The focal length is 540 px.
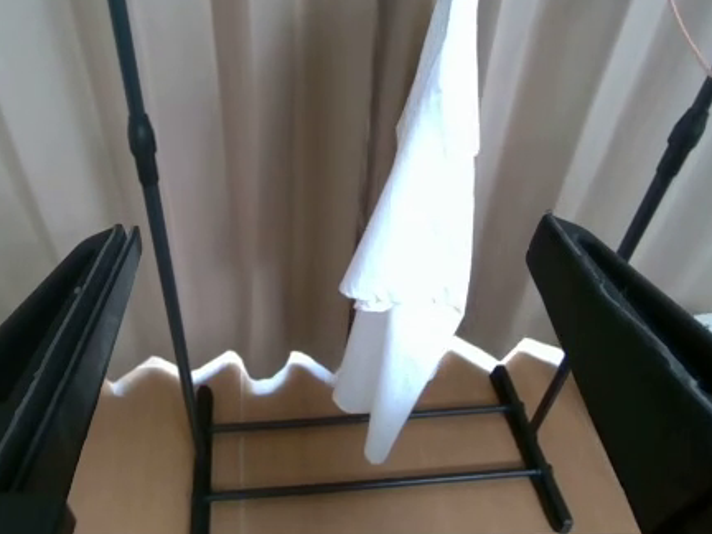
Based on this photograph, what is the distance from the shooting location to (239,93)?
0.89 m

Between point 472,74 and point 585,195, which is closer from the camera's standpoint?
point 472,74

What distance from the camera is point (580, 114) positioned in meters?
1.01

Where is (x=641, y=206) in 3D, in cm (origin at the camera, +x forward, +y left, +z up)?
(88.2, -43.2, 9.3)

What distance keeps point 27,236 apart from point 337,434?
2.750 feet

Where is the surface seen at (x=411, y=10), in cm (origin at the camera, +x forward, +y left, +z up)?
(85.2, -8.2, 40.0)

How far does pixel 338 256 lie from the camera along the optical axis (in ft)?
3.91

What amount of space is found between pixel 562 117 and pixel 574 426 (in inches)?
30.81

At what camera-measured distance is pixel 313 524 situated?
116.5cm

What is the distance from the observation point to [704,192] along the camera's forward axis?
3.989 feet

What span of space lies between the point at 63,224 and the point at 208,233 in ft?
0.94

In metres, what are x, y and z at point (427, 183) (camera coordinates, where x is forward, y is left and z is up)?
(0.510, -0.063, 0.077)

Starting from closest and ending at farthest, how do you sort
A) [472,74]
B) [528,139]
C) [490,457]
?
[472,74]
[528,139]
[490,457]

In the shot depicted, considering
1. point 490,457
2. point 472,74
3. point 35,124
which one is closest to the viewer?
point 472,74

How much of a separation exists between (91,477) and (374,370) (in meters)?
0.79

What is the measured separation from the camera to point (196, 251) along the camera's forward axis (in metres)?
1.14

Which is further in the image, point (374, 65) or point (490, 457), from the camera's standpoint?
point (490, 457)

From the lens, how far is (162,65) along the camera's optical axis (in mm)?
843

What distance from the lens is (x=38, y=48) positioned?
791mm

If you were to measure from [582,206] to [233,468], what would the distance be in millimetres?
974

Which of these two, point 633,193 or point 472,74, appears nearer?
point 472,74

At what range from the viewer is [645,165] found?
1.15 metres

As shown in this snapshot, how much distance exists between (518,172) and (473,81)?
69.4cm
